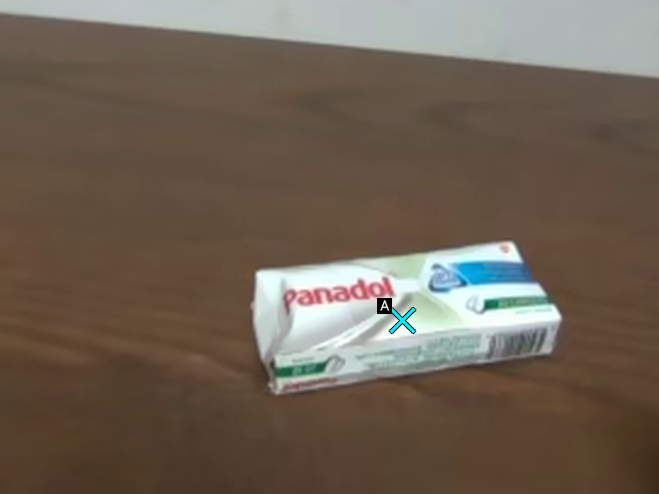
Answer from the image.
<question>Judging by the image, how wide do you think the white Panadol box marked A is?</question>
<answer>50 mm</answer>
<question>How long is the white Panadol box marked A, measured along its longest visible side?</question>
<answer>125 mm</answer>
